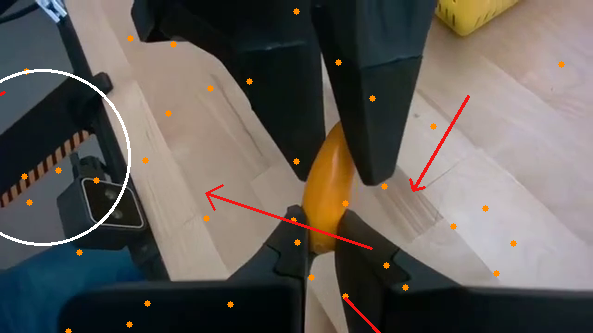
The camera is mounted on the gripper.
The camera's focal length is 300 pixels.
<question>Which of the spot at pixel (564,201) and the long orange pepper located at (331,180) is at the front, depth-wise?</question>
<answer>the long orange pepper located at (331,180)</answer>
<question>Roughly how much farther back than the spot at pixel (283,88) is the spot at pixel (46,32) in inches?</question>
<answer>70.9 inches</answer>
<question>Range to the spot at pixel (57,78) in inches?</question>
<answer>68.1 inches</answer>
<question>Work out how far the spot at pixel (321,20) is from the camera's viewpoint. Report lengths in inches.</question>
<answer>2.9 inches</answer>
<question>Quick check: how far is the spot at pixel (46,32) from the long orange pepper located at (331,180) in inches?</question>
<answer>101.9 inches</answer>
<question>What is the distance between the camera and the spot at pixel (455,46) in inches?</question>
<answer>8.4 inches</answer>
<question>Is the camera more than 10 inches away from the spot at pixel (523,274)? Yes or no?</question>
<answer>no</answer>
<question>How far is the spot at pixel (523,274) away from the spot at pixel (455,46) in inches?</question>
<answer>6.0 inches</answer>
